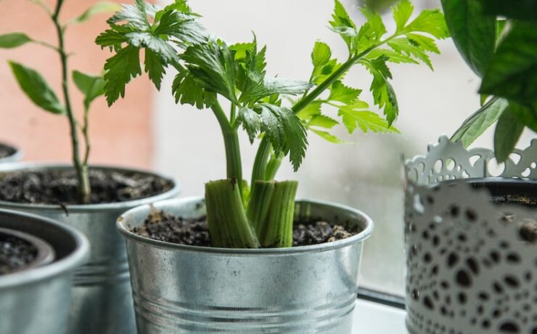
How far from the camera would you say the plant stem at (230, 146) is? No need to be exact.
about 54 centimeters
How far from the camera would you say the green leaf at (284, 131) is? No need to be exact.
about 50 centimeters
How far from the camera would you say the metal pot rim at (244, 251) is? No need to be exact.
about 50 centimeters
